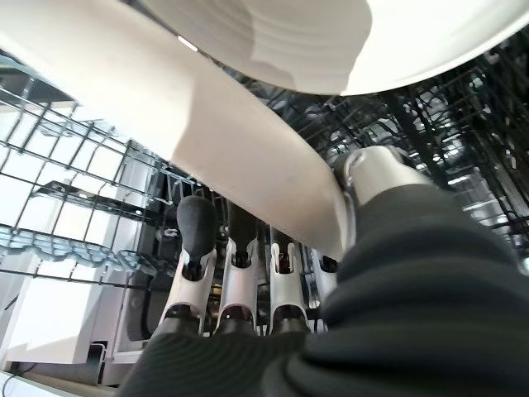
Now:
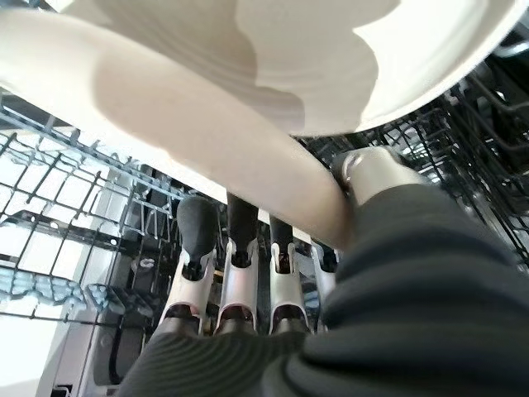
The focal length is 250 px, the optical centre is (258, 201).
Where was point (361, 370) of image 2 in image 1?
on the gripper
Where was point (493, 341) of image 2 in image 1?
on the gripper
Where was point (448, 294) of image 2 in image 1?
on the gripper
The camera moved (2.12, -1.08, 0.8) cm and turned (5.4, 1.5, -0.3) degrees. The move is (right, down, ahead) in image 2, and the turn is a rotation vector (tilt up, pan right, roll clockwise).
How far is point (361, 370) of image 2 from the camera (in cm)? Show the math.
Same point in image 1: it moves with the camera, so can't triangulate
Estimated depth ≈ 4.5 cm
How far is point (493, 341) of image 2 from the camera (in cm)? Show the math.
Same point in image 1: it moves with the camera, so can't triangulate
Estimated depth ≈ 3.8 cm
